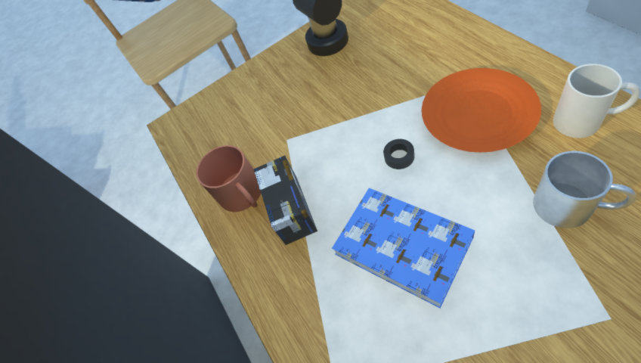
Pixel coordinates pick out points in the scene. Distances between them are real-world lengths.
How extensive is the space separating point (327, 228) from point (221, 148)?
245 mm

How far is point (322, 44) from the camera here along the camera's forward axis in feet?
2.956

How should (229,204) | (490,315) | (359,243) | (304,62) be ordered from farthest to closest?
(304,62), (229,204), (359,243), (490,315)

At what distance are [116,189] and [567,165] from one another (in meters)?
1.872

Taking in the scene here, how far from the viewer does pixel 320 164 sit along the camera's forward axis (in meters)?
0.761

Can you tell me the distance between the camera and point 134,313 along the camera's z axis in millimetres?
808

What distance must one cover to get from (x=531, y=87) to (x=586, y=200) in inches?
10.92

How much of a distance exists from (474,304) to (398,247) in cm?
13.0

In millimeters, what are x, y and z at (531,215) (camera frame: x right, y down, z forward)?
(324, 53, 611)

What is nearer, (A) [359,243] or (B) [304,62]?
(A) [359,243]

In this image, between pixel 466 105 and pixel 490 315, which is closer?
pixel 490 315

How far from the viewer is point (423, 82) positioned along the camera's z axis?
2.664 feet

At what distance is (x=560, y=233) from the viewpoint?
0.589 m

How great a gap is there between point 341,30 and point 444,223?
52.8cm

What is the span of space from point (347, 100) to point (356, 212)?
0.286 meters

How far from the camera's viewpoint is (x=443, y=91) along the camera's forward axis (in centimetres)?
76.7

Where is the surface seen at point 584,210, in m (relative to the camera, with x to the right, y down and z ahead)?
(0.361, 0.040, 0.542)

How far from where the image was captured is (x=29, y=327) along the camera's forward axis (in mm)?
523

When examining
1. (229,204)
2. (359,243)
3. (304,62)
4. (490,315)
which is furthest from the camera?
(304,62)

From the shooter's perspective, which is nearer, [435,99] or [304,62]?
[435,99]

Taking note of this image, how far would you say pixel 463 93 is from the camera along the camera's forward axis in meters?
0.764

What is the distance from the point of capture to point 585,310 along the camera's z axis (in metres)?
0.526

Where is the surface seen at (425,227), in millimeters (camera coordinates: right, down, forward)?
(162, 71, 614)
